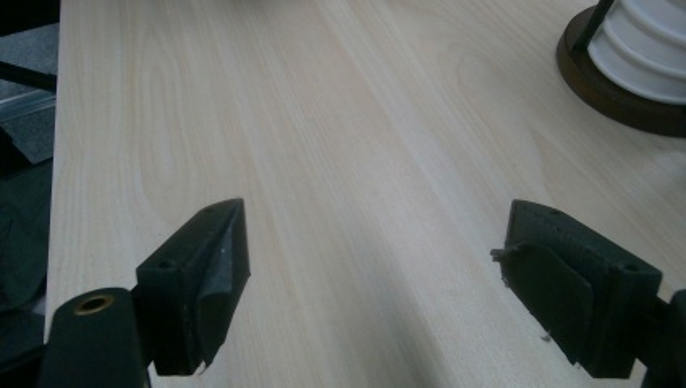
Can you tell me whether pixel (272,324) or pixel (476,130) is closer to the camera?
pixel (272,324)
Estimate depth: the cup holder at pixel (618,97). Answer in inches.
7.3
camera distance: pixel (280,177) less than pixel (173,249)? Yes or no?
no
